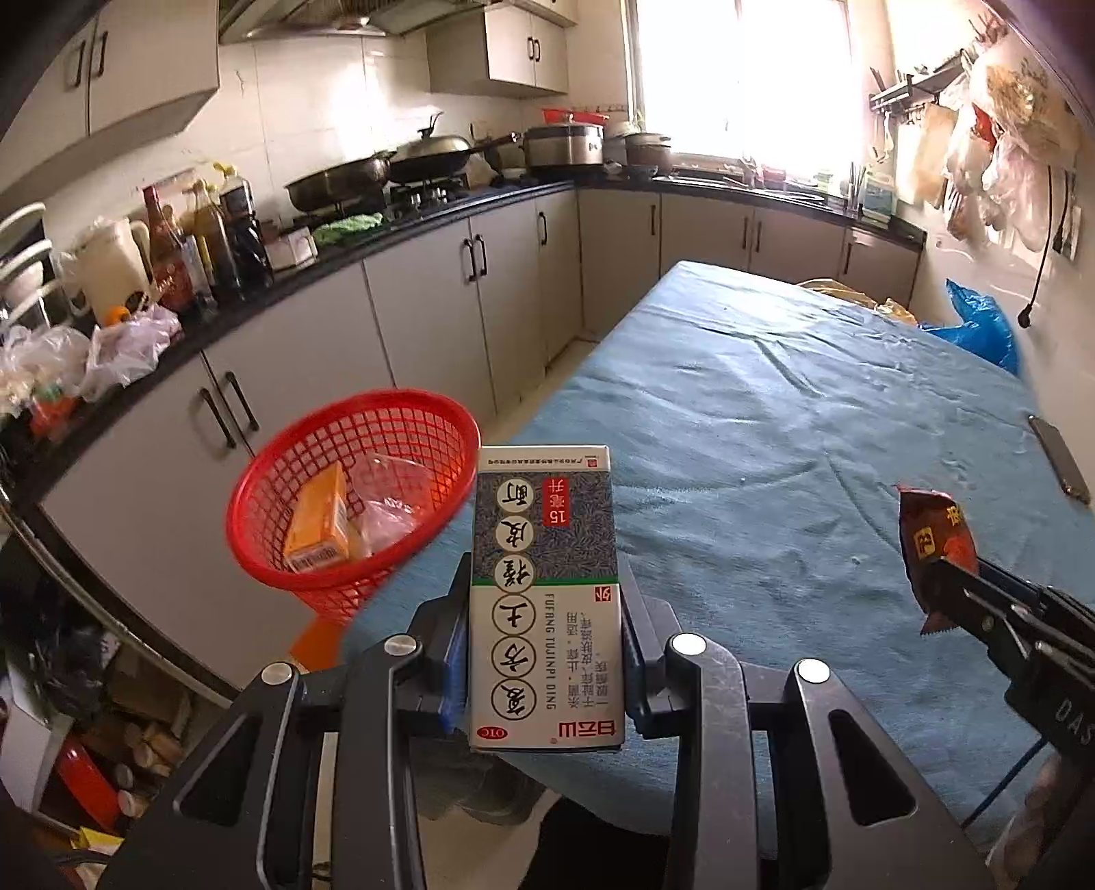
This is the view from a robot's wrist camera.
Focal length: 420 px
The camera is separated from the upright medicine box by 91 mm.
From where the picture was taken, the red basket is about 330 mm away.
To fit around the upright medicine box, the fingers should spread 34 mm.
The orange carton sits 278 mm from the camera.
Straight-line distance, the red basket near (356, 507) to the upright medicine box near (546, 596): 288 mm.
